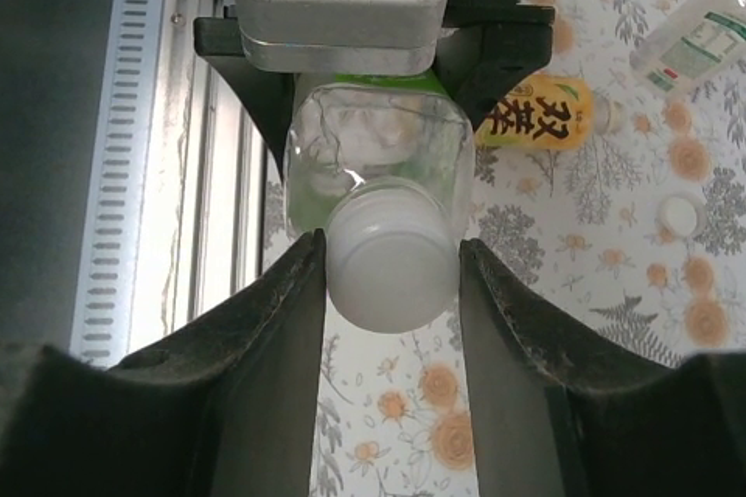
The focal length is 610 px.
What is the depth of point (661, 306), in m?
0.52
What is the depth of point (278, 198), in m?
0.49
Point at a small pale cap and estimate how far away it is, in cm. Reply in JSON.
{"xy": [675, 213], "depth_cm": 53.8}
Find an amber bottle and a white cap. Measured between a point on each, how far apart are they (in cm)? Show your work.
Amber bottle: pixel (535, 120), depth ≈ 48.3 cm
White cap: pixel (390, 267), depth ≈ 13.6 cm
Difference in the image plane ≈ 12.5 cm
Depth difference = 48.3 - 13.6 = 34.7 cm
Straight-line distance = √(difference in the image plane² + depth difference²) = √(12.5² + 34.7²) = 36.9 cm
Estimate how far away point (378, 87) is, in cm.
16.2
